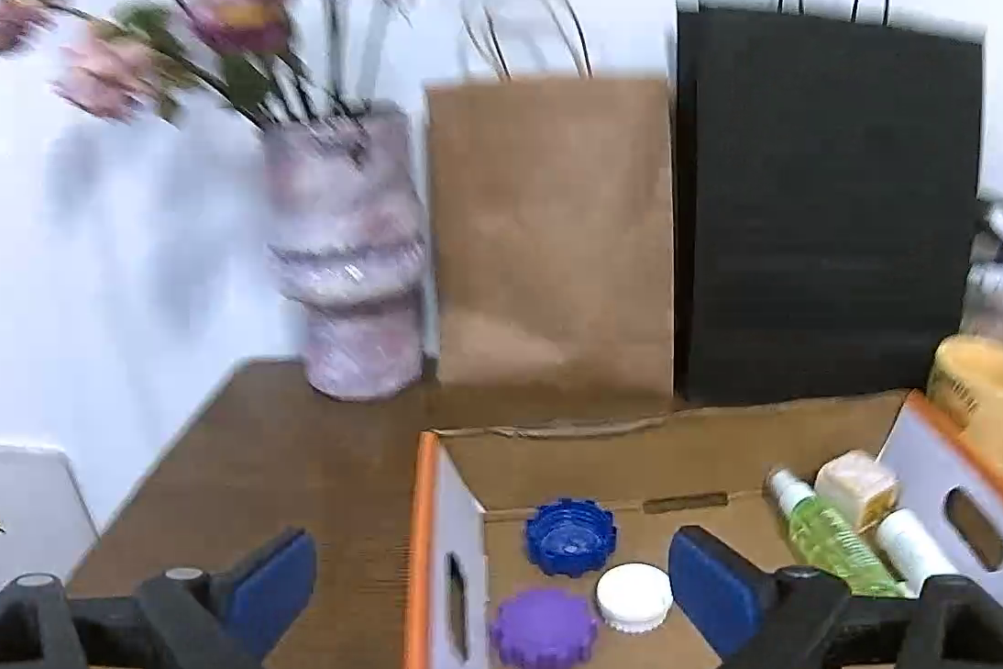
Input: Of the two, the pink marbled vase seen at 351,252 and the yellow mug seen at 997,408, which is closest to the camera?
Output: the yellow mug
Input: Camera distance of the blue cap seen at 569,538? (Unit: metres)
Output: 0.385 metres
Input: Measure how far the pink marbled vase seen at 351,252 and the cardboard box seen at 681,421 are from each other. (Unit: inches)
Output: 11.1 inches
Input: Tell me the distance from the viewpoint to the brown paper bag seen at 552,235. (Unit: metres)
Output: 0.556 metres
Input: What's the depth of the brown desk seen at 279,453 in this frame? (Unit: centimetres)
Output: 51.7 centimetres
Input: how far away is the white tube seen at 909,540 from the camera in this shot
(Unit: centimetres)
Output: 34.4 centimetres
